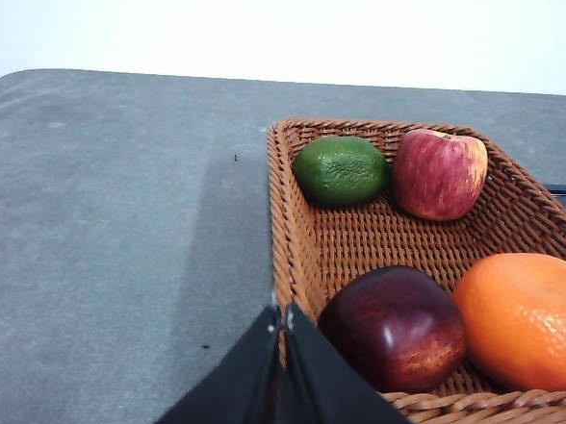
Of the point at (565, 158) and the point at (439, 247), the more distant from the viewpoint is the point at (565, 158).
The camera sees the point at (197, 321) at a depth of 27 centimeters.
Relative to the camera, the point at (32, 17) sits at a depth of 65 centimeters.
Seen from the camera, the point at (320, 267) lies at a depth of 30 centimeters.
